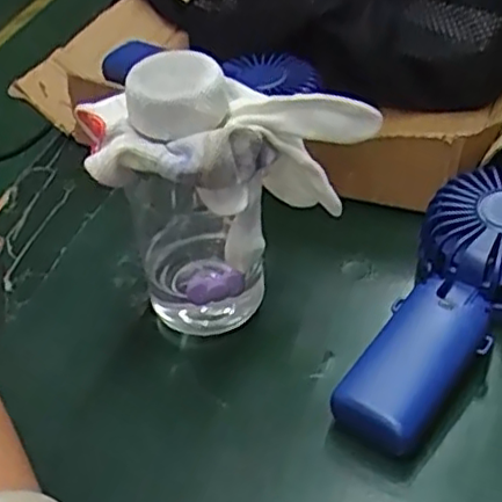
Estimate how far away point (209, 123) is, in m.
0.309
